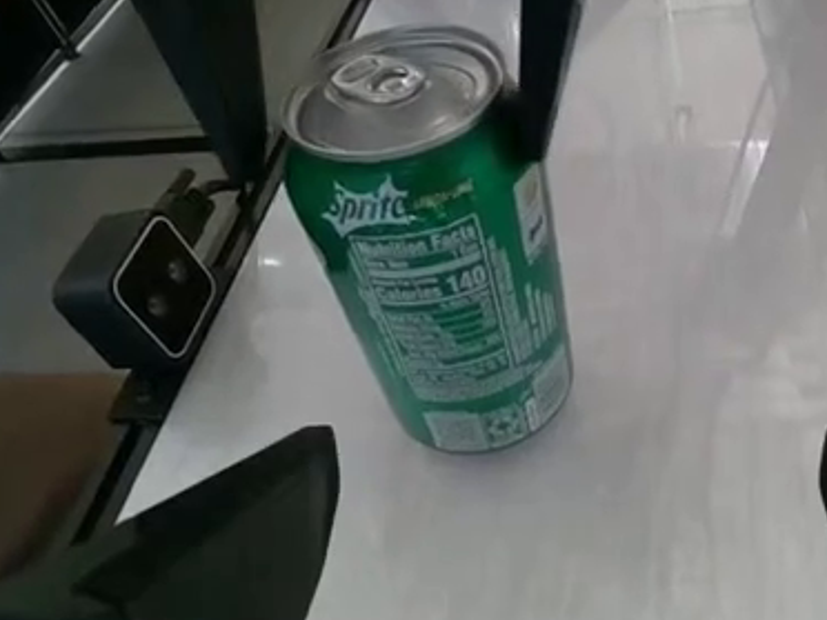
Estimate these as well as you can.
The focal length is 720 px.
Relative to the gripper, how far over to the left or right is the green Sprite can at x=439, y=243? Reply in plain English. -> The left/right gap between the gripper fingers and the green Sprite can at x=439, y=243 measures 3.0 centimetres left.
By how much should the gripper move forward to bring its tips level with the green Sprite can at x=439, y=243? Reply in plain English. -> The approach-axis offset between the TCP and the green Sprite can at x=439, y=243 is 6.7 centimetres.
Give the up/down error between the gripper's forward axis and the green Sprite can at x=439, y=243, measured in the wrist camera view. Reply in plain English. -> In the end effector frame, the vertical misalignment between the approach axis and the green Sprite can at x=439, y=243 is 1.9 centimetres up.
